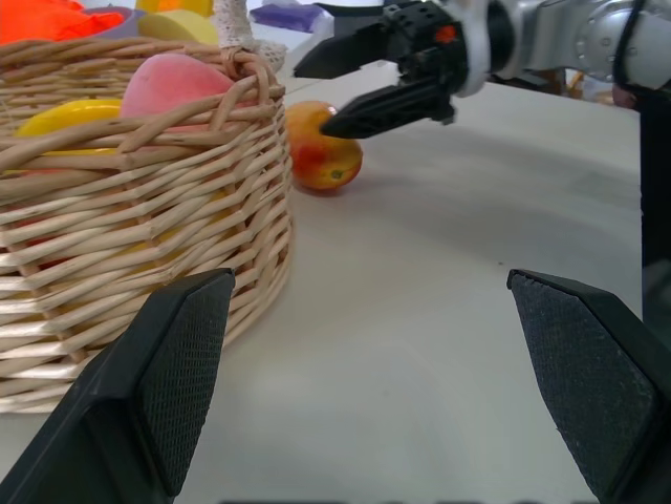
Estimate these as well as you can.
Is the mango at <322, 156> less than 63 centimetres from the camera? yes
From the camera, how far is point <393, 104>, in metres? around 0.259 metres
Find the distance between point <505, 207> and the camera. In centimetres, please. around 32.0 centimetres
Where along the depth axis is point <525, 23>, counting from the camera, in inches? around 11.0 inches
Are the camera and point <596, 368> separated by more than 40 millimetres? yes
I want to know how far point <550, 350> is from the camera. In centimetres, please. around 8.6 centimetres
